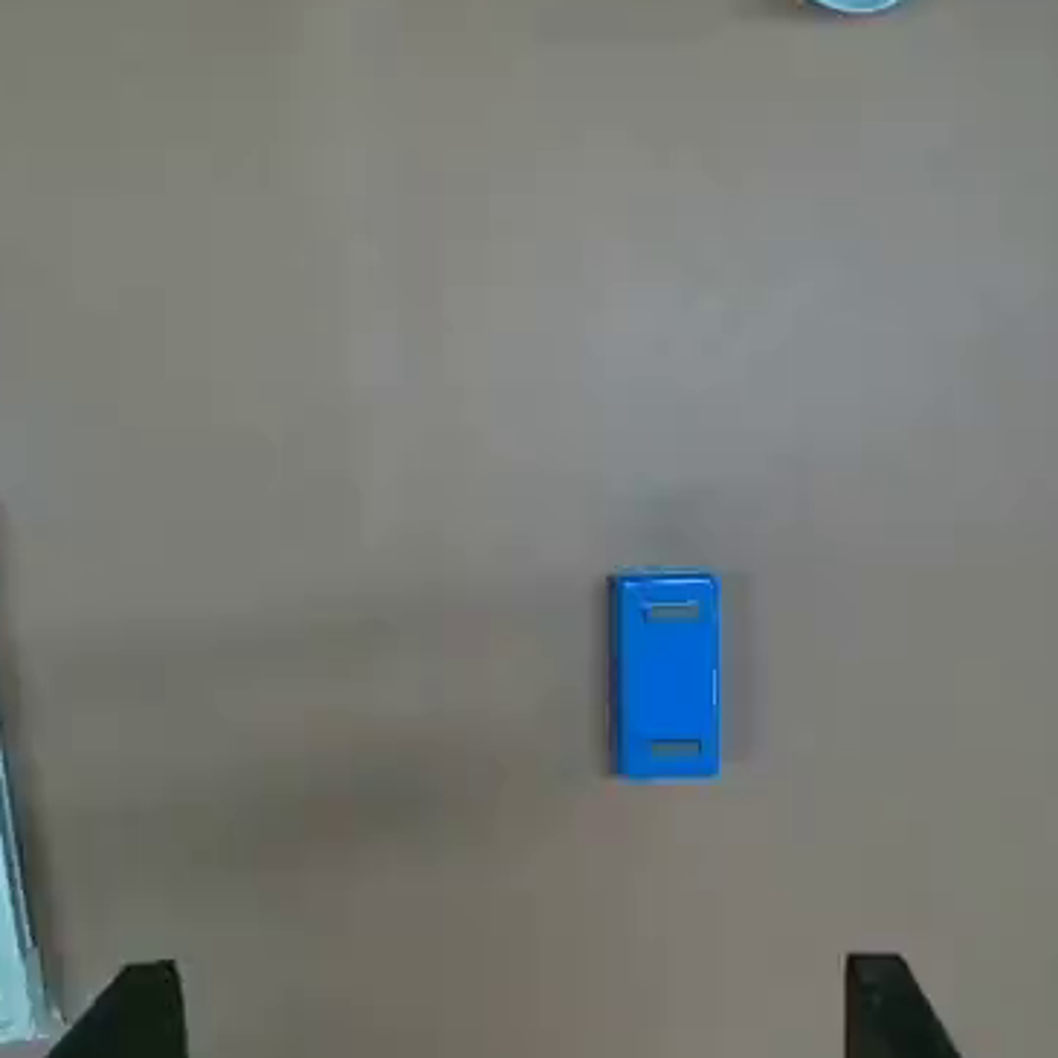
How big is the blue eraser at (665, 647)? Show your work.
Physical size ~ 11.0 cm
Opposite edges: (665, 572), (665, 778)
Size in the image = 778 - 572 = 206 px
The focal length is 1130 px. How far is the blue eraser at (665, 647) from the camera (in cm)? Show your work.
Depth = focal length * physical size / size in the image = 1130 * 11.0 / 206 = 60.3 cm
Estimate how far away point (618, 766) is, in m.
0.621
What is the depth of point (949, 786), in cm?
63.2
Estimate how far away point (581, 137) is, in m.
0.586
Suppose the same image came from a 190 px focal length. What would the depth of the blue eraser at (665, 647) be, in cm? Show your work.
Depth = focal length * physical size / size in the image = 190 * 11.0 / 206 = 10.1 cm
